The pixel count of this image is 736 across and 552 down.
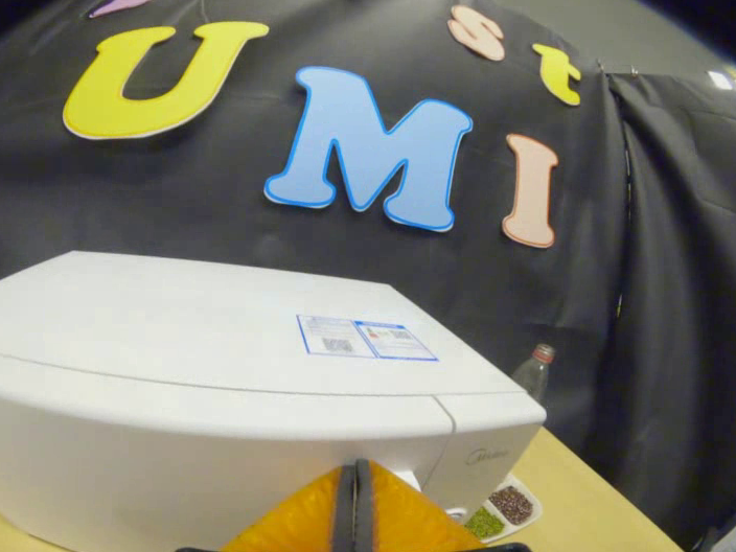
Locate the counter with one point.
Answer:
(597,546)

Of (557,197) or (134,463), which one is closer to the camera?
(134,463)

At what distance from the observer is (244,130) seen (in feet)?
1.587

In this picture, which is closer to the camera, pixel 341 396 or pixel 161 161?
pixel 341 396

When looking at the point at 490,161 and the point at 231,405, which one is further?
the point at 490,161

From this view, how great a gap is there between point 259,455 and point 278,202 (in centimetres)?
48.1

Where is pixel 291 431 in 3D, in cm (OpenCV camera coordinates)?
(-3.2, 7.2, 12.1)

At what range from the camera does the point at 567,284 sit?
29.79 inches

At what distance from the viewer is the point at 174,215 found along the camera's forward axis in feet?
1.492

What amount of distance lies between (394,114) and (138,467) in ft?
2.226

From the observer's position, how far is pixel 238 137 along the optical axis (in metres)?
0.483

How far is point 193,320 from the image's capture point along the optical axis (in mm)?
201

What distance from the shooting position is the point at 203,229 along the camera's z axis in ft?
1.577

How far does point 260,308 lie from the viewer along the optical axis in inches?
9.93

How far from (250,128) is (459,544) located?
608 mm

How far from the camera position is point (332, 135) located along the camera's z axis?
0.545 m

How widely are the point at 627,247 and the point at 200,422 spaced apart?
1062mm

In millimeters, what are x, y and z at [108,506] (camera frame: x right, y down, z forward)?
(-147, 140, 99)
